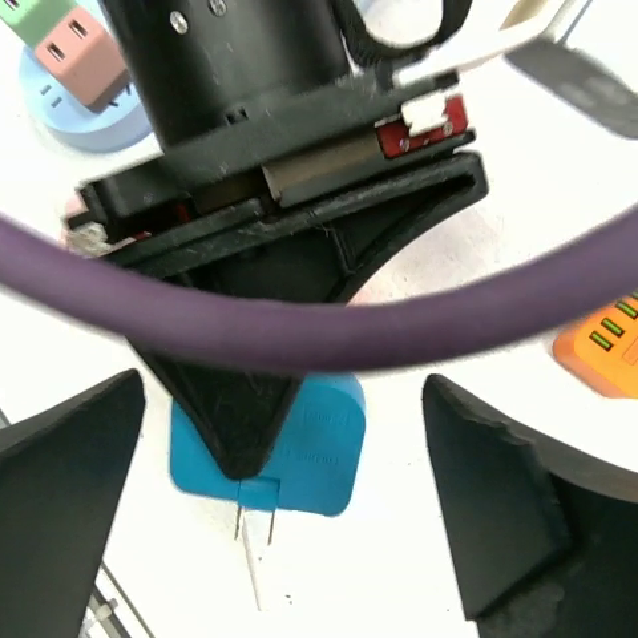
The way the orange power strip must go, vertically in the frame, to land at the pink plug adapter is up.
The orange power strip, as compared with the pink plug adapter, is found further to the right in the image.
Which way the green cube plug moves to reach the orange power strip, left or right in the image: right.
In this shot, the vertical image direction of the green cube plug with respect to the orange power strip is up.
